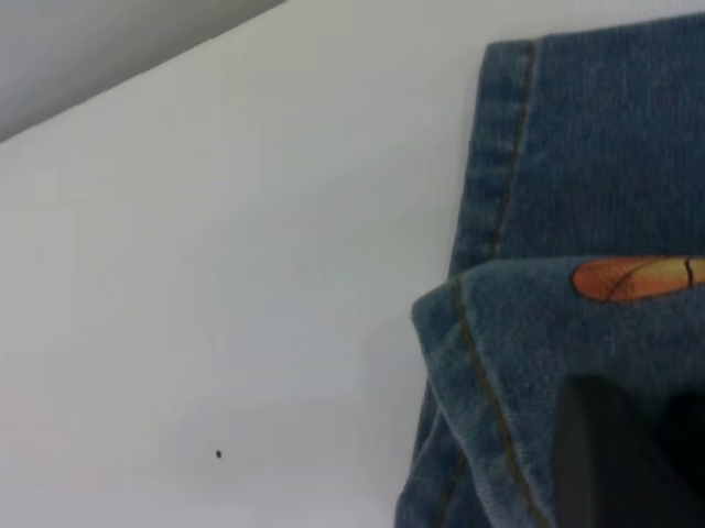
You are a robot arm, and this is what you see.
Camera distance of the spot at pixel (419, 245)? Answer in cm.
Close to 20.7 centimeters.
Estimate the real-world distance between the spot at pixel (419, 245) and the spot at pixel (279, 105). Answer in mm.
About 77 millimeters apart.
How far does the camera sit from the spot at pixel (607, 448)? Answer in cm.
It's 9.9 centimeters away.
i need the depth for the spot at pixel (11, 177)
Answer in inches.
11.4 inches or so.
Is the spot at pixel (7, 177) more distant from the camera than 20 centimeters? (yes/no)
yes
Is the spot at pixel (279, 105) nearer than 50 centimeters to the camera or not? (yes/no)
yes
